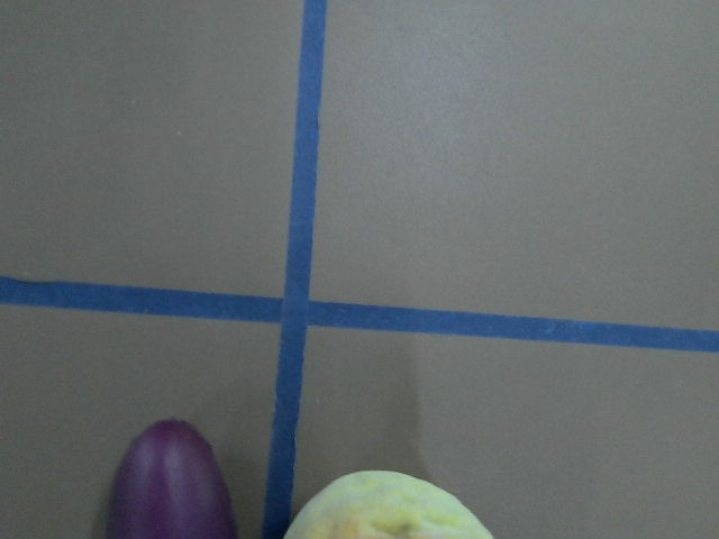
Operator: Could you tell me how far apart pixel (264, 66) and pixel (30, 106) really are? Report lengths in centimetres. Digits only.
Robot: 8.9
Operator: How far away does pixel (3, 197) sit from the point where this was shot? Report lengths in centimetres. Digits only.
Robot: 18.7
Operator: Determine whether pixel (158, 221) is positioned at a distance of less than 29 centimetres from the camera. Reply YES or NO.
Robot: YES
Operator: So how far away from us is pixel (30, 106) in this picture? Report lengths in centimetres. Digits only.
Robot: 19.3
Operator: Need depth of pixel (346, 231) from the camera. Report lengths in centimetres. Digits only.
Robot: 20.9
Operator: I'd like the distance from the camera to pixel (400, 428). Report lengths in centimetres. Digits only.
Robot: 20.1
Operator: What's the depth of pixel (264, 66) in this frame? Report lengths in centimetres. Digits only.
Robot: 21.2
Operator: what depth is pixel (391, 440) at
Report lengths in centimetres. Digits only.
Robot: 19.9
